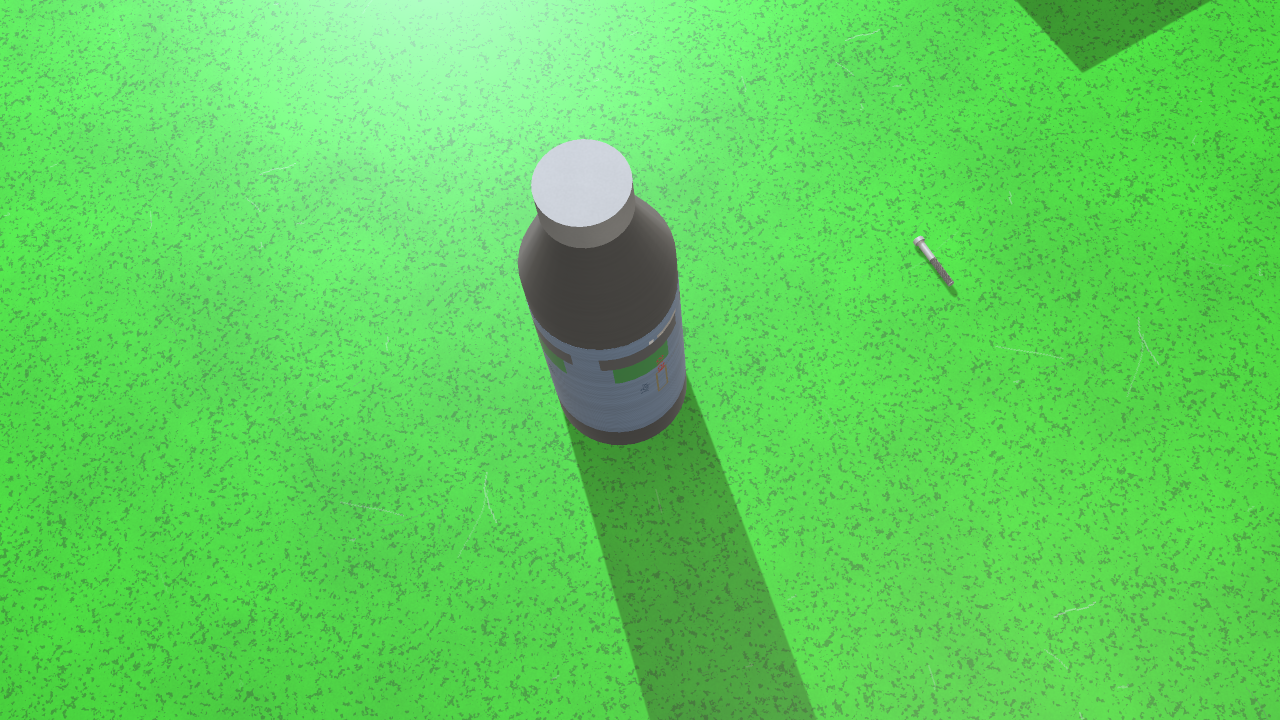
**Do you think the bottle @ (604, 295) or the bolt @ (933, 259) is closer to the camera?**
That's the bottle.

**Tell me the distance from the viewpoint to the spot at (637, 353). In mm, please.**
Estimated at 442 millimetres.

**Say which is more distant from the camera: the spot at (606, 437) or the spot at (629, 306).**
The spot at (606, 437), I'd say.

